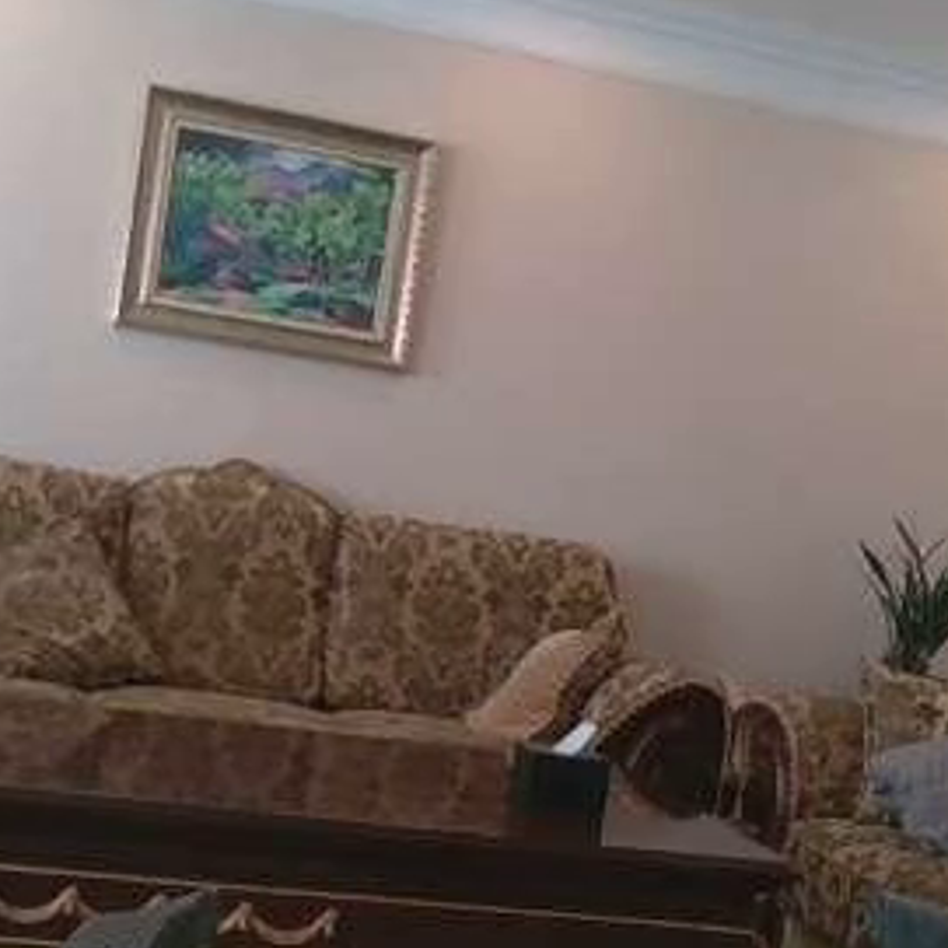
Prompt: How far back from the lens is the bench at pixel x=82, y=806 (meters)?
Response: about 1.688 meters

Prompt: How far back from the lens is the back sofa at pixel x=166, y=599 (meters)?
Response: about 3.445 meters

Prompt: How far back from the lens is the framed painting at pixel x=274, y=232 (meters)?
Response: about 3.762 meters

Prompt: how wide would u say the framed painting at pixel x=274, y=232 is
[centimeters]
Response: about 79.3 centimeters

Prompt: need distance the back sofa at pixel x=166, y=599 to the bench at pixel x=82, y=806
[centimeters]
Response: about 180.1 centimeters

